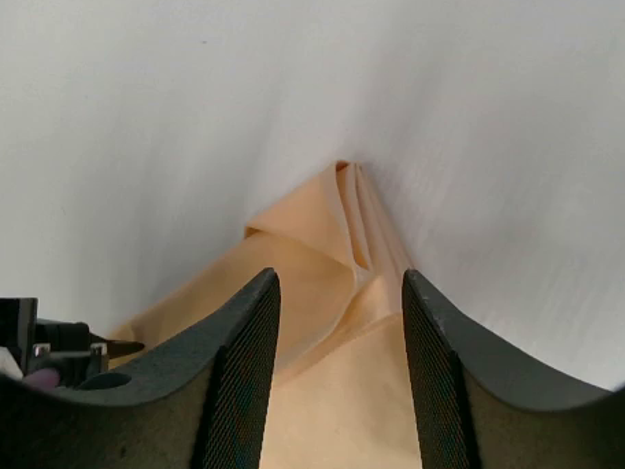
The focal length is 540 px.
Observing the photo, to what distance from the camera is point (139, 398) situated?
6.6cm

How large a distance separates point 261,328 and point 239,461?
0.090 ft

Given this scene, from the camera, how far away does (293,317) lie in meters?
0.28

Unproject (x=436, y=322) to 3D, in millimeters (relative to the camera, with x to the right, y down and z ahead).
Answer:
(24, 17, 103)

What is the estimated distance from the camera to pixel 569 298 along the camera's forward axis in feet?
0.72

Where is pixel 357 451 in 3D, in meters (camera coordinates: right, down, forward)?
(0.022, 0.107, 0.268)

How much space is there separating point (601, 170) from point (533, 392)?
0.17 metres

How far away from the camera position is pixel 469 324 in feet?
0.33

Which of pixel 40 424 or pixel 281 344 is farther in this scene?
pixel 281 344

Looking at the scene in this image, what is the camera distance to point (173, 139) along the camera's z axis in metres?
0.32

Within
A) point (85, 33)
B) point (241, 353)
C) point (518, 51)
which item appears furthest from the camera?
point (85, 33)

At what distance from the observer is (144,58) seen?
32.5cm

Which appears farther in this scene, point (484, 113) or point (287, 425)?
point (287, 425)

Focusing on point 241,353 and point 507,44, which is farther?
point 507,44

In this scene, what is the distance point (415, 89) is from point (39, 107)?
0.873 ft

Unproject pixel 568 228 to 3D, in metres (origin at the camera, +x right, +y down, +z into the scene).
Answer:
(0.107, -0.003, 0.218)

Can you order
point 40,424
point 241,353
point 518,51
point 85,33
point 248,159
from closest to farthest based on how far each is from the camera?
point 40,424, point 241,353, point 518,51, point 248,159, point 85,33

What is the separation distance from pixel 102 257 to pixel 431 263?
214 millimetres

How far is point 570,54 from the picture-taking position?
214mm

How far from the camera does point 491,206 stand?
0.23m

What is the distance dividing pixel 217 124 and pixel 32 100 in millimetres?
160

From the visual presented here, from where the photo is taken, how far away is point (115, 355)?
0.30 meters

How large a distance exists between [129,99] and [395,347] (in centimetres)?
21.7
